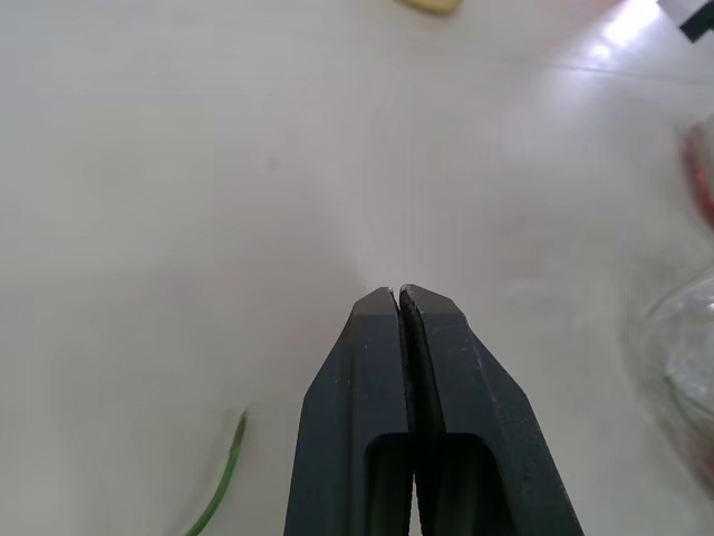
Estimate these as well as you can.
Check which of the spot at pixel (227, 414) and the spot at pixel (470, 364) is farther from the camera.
The spot at pixel (227, 414) sits farther back.

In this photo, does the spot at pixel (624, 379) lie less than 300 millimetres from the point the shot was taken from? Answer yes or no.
yes

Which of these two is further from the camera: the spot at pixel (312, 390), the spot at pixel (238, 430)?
The spot at pixel (238, 430).

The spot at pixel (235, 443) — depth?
Looks like 115 millimetres.

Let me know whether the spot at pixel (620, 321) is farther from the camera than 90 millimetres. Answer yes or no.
yes

